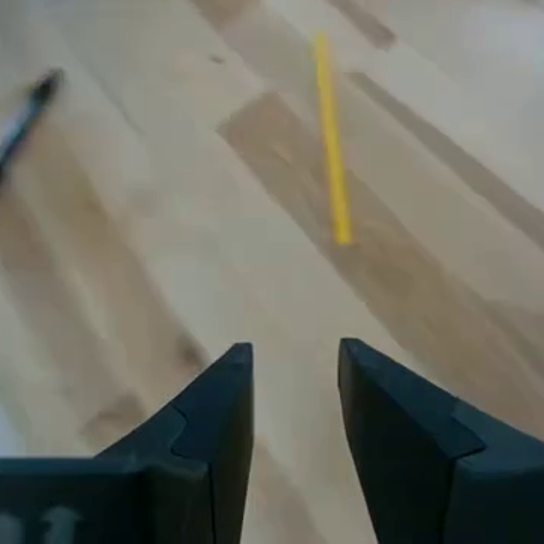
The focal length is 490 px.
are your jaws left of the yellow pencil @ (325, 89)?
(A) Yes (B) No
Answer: A
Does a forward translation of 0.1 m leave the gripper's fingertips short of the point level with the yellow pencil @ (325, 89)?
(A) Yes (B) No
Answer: A
